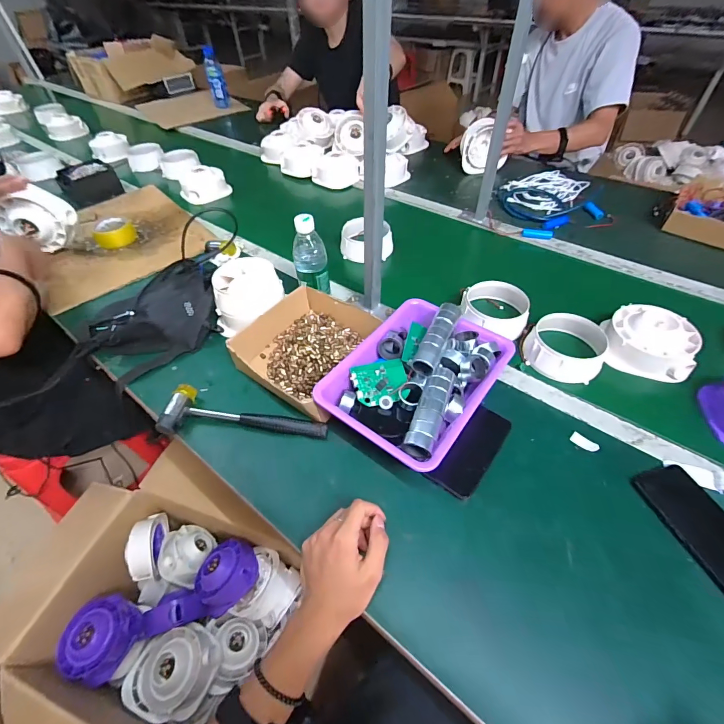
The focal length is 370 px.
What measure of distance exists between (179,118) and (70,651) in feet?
6.38

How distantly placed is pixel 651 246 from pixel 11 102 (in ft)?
8.48

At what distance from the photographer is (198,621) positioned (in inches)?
31.11

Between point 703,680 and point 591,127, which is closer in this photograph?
point 703,680

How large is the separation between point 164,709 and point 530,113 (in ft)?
6.38

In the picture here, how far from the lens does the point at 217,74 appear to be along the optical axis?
59.48 inches

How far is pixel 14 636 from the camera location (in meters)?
0.68

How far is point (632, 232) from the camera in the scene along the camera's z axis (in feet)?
3.11

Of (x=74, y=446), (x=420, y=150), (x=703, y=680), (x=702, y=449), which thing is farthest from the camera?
(x=420, y=150)

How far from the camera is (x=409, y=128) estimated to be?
4.007 ft

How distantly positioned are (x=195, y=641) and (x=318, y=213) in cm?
116.7

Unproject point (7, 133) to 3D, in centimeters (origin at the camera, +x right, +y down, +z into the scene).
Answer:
(-135.0, -87.0, 139.1)

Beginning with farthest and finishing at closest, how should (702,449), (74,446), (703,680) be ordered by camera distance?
(74,446) → (702,449) → (703,680)

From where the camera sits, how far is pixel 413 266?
107.9cm

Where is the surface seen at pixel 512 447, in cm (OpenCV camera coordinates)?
(21.9, 12.4, 53.0)

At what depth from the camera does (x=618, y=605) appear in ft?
1.29

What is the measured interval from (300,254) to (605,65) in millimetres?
1133

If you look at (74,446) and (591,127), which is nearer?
(74,446)

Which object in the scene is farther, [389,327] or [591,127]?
[591,127]

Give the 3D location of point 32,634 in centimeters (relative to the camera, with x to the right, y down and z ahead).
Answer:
(-62.2, 51.5, 69.0)

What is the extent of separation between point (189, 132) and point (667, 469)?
1.78 meters

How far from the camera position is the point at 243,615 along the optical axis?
74.0 cm

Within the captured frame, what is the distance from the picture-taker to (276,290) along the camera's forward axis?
2.303ft
